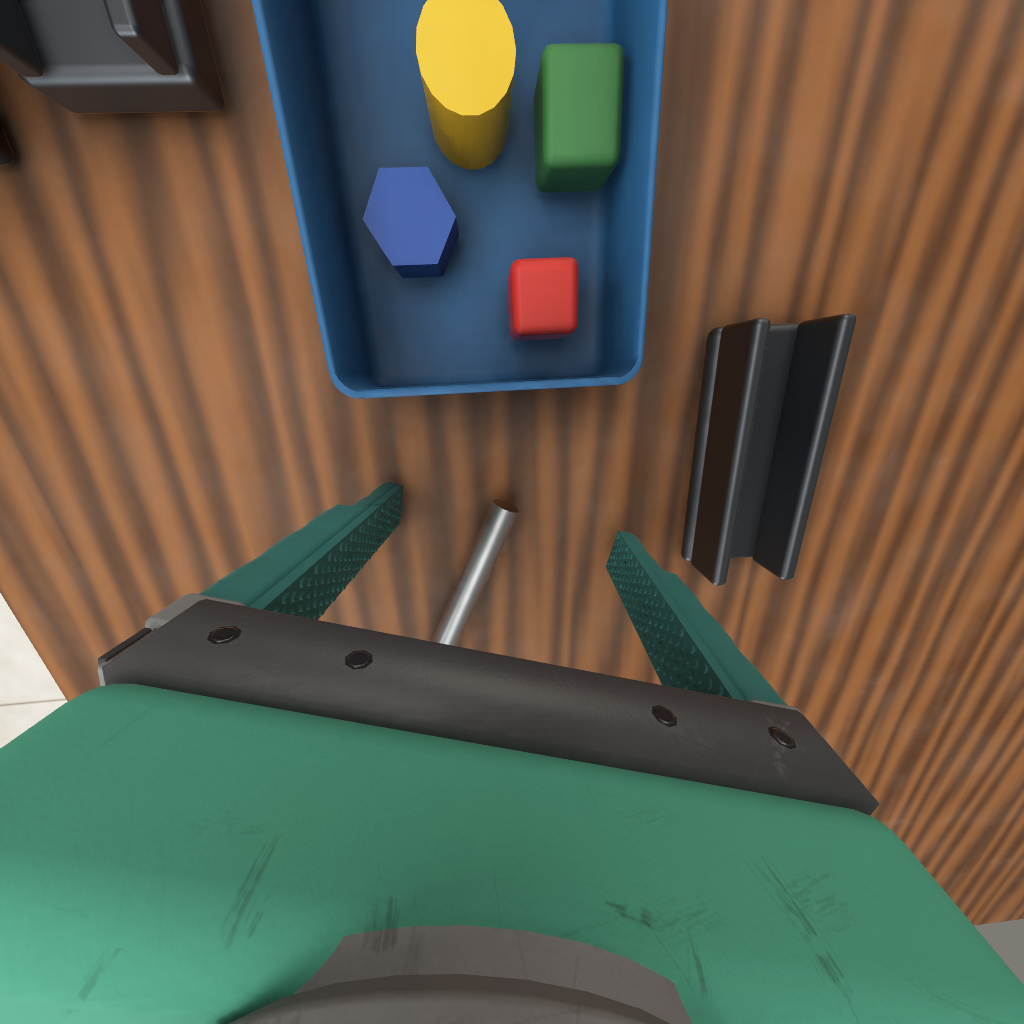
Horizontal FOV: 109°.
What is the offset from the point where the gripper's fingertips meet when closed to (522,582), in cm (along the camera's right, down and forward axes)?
(0.9, 3.5, 2.2)

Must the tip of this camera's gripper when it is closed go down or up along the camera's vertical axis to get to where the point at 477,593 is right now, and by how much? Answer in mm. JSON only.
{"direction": "down", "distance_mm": 39}

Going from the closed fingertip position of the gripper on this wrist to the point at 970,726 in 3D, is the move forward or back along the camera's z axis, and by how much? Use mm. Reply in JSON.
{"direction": "forward", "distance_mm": 100}

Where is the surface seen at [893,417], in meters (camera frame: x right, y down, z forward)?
(0.218, -0.054, 0.210)

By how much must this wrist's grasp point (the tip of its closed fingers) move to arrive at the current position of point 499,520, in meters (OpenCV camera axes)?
(-0.005, -0.004, -0.010)

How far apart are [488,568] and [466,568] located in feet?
0.042

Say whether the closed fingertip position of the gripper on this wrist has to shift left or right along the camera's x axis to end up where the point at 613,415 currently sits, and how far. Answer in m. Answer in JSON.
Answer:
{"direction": "right", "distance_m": 0.057}

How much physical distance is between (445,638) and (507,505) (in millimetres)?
90

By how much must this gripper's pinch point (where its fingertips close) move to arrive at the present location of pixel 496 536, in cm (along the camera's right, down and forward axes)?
(-0.6, 0.5, -0.7)

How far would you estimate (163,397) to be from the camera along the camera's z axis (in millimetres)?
180

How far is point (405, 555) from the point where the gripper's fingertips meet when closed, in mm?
64

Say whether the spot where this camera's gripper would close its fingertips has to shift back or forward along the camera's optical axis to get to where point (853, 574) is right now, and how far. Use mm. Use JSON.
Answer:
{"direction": "forward", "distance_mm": 38}

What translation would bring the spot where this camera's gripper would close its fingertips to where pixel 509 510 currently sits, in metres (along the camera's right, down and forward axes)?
(0.001, -0.010, -0.010)

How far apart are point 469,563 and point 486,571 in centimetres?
1.1

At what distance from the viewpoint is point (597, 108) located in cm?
13.1

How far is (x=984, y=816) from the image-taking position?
14.01 inches

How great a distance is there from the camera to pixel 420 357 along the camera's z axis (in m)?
0.179

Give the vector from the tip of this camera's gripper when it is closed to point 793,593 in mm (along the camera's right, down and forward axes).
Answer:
(192, 46, 40)

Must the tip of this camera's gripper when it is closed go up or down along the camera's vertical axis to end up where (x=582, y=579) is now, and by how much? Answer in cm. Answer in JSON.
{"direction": "down", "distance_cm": 3.4}

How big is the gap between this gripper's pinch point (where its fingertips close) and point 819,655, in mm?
254
